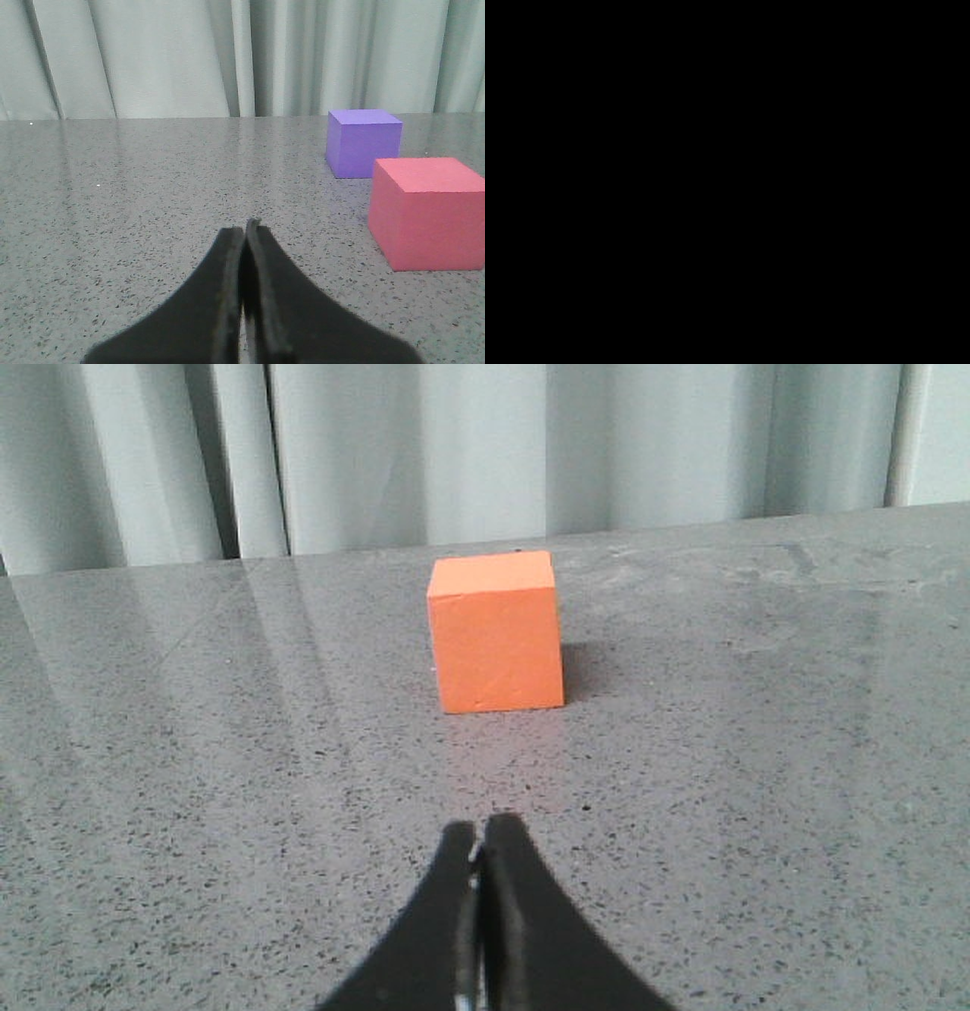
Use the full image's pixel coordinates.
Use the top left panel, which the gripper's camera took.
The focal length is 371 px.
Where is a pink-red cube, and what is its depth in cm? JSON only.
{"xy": [428, 213], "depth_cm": 23.4}
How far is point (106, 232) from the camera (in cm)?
30.5
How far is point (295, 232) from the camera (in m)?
0.30
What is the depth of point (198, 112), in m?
0.65
